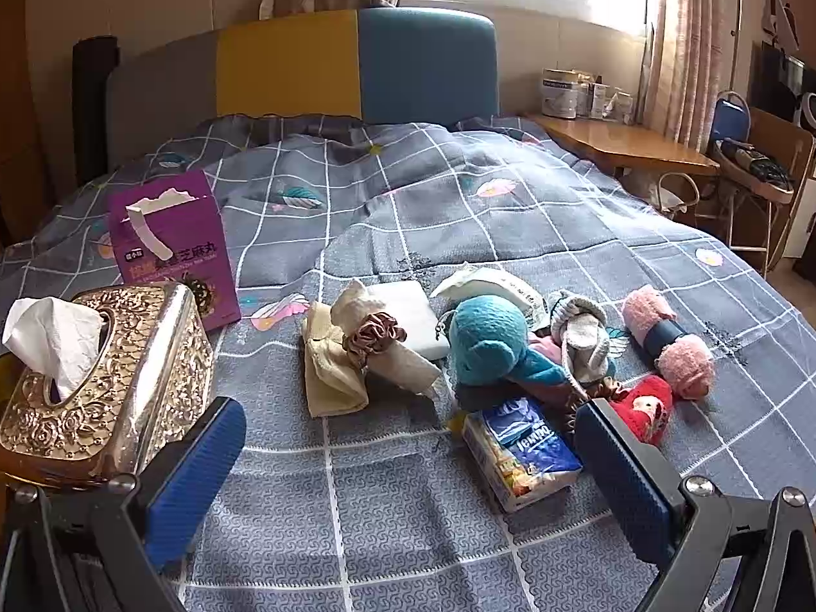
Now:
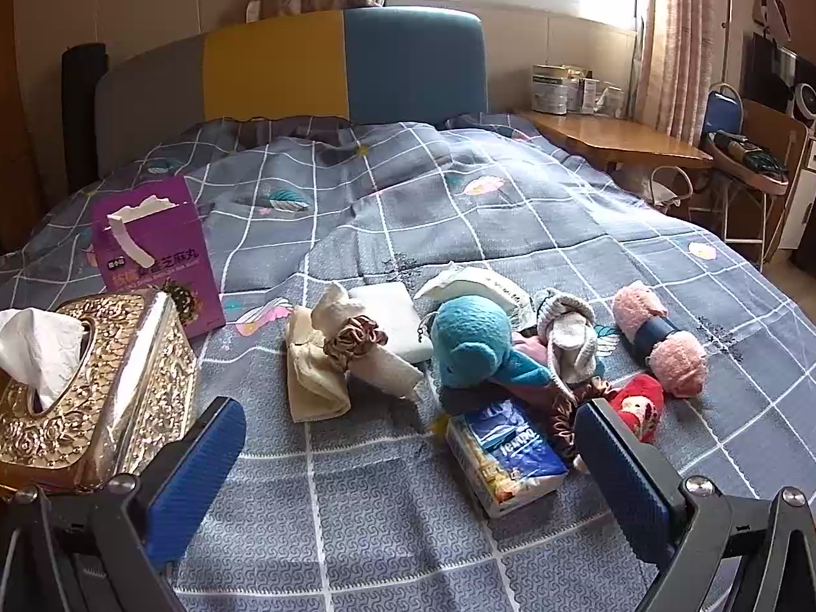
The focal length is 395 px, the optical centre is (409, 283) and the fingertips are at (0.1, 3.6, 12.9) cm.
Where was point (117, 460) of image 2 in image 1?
[139, 452]
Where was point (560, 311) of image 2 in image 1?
[573, 312]
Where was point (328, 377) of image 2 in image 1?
[347, 373]
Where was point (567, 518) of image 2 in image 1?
[580, 513]
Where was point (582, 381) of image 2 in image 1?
[595, 380]
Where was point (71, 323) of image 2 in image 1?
[90, 314]
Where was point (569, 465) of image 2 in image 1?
[582, 461]
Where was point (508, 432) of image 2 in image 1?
[524, 428]
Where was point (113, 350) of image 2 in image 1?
[134, 342]
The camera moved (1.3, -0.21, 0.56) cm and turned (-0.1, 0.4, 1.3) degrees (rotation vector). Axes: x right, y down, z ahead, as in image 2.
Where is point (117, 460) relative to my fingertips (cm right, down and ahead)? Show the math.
Same point in image 1: (139, 452)
Lens distortion: too large to triangulate
Depth ≈ 14.2 cm
Right of the camera ≈ -14.6 cm
Down from the camera ≈ 8.8 cm
From the fingertips = (right, down, depth) − fingertips = (-14.6, 8.8, 14.2) − (0.1, 3.6, 12.9) = (-14.7, 5.2, 1.3) cm
Between the fingers? no
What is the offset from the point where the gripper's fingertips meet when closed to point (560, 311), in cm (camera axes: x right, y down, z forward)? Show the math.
Same point in image 1: (573, 312)
Lens distortion: too large to triangulate
Depth ≈ 31.4 cm
Right of the camera ≈ 12.6 cm
Down from the camera ≈ 2.3 cm
From the fingertips = (right, down, depth) − fingertips = (12.6, 2.3, 31.4) − (0.1, 3.6, 12.9) = (12.5, -1.3, 18.5) cm
Between the fingers? no
